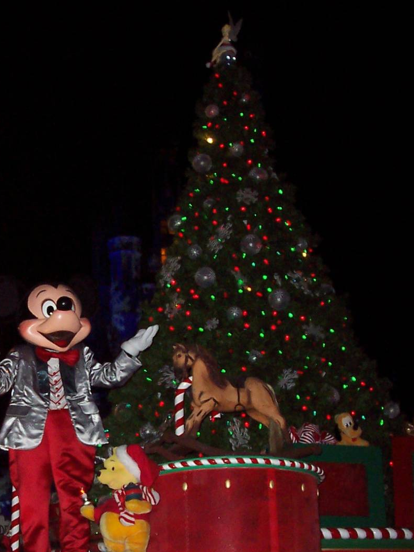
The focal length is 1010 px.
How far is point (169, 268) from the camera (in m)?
9.656
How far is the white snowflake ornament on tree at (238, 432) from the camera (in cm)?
906.2
